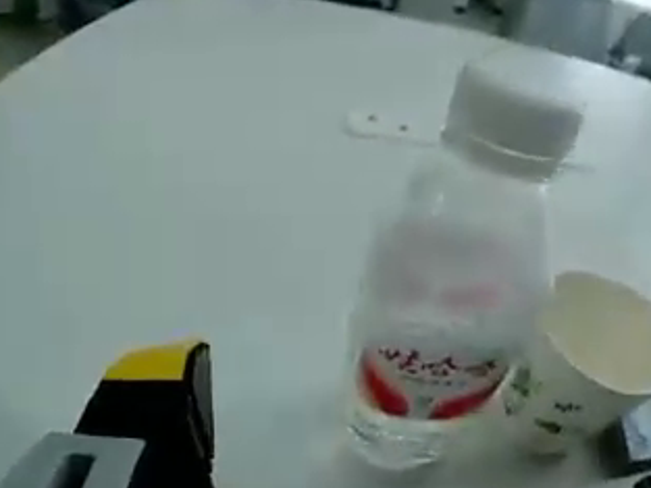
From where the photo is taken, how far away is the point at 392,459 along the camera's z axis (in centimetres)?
18.4

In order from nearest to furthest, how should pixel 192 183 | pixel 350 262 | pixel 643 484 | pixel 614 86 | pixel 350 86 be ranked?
pixel 643 484 < pixel 350 262 < pixel 192 183 < pixel 350 86 < pixel 614 86

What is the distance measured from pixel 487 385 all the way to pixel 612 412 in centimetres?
7.1

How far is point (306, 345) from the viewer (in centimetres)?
24.2

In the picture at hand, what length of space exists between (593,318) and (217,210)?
251 millimetres

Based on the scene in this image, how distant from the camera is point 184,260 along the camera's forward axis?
10.86 inches

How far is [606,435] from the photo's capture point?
0.645ft

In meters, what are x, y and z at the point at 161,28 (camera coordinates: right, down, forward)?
(-0.280, -0.315, 0.607)

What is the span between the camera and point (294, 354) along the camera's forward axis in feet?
0.775

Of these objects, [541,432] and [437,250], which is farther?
[541,432]

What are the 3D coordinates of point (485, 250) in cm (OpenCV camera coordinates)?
(3.9, 0.2, 10.4)

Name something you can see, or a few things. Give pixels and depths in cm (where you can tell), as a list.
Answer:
- paper cup (589, 364): 14.6 cm
- clear plastic bottle (448, 270)
- white table (157, 187): 32.5 cm

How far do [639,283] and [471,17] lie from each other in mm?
3815

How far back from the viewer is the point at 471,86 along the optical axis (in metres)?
0.090

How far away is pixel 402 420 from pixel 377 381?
23mm

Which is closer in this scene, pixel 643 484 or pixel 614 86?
pixel 643 484

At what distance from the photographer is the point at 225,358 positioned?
229mm

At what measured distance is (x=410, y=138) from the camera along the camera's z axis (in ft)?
1.428
